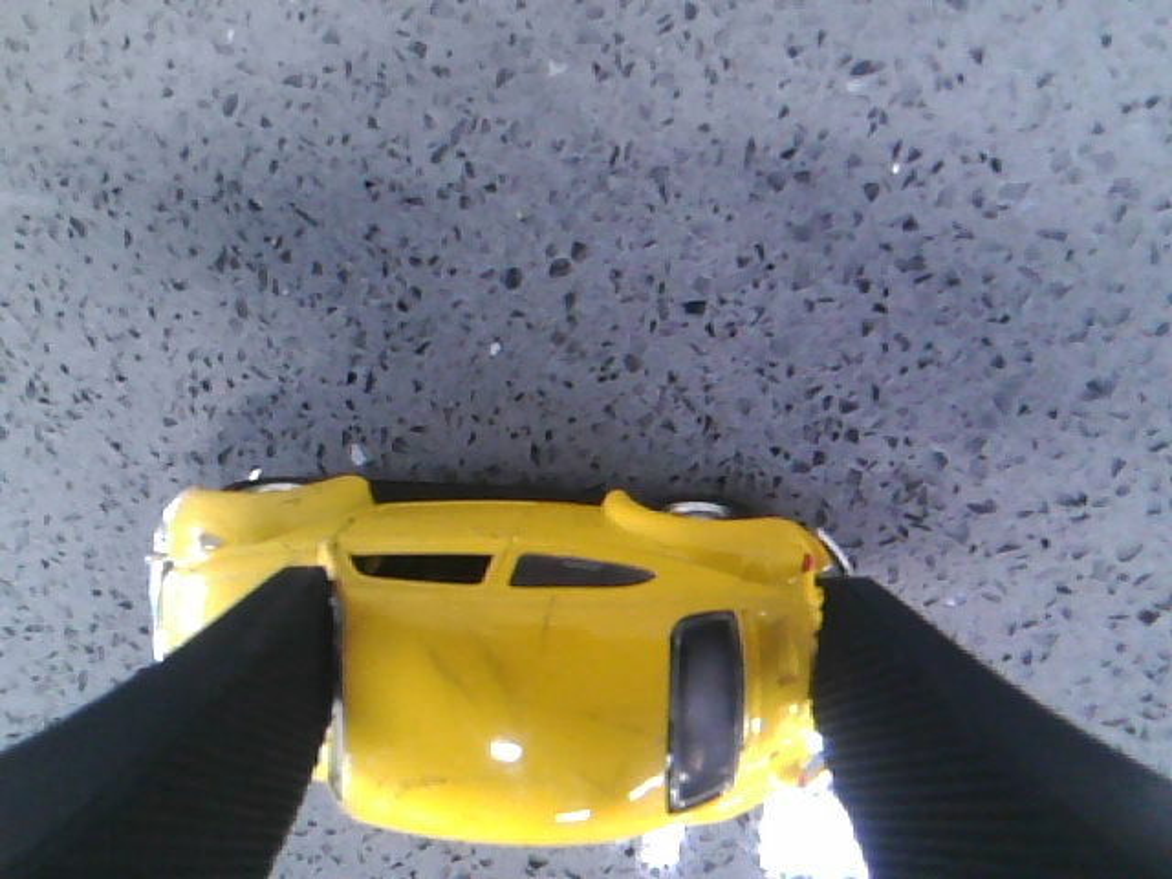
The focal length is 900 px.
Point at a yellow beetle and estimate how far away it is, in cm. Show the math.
Pixel: (572, 672)
Edge pixels: (481, 841), (500, 499)
Apparent size = √((500 − 481)² + (841 − 499)²) = 343 px
Physical size ≈ 4.2 cm
Distance = focal length × physical size ÷ apparent size = 900 × 4.2 ÷ 343 = 11.0 cm
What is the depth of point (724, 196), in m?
0.135
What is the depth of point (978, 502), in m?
0.136
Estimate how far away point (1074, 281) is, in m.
0.130
